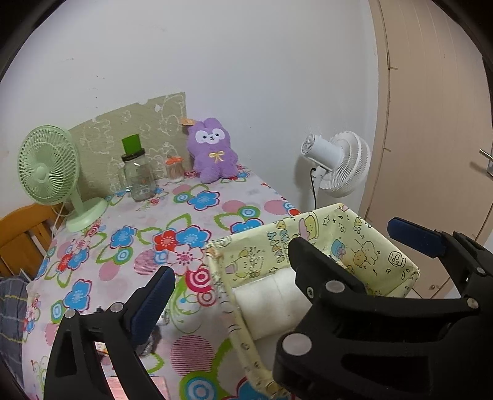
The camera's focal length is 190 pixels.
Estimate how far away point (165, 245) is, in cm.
34.0
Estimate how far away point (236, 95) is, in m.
0.58
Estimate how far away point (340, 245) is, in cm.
25.6
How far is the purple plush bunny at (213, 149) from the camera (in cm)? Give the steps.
Actual size ≈ 11.8 cm
Opposite edges: (193, 156), (230, 144)
Size in the image = √((230 − 193)² + (156 − 144)²) = 39 px
Depth = focal length × actual size / size in the image = 190 × 11.8 / 39 = 57.5 cm
